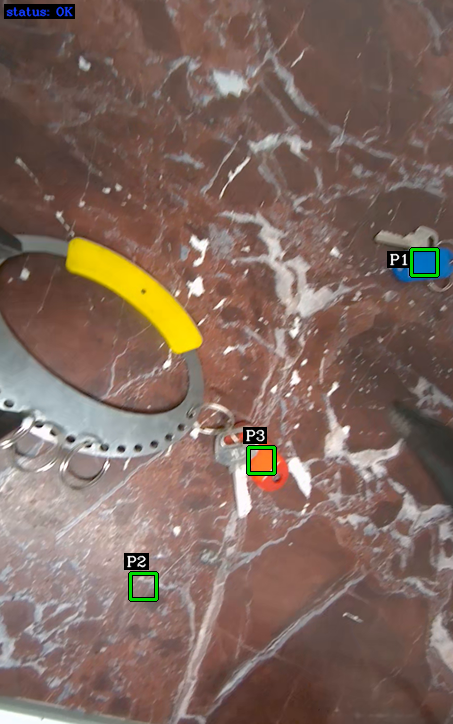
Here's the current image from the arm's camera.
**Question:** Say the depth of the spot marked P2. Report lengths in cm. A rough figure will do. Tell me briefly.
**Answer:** About 20 cm.

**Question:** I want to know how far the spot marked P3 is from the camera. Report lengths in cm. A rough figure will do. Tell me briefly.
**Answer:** Roughly 22 cm from the viewpoint.

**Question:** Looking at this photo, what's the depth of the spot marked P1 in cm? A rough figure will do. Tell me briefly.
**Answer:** Approximately 25 cm.

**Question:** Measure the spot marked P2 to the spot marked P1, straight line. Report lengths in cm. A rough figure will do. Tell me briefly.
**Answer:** Somewhere around 26 cm.

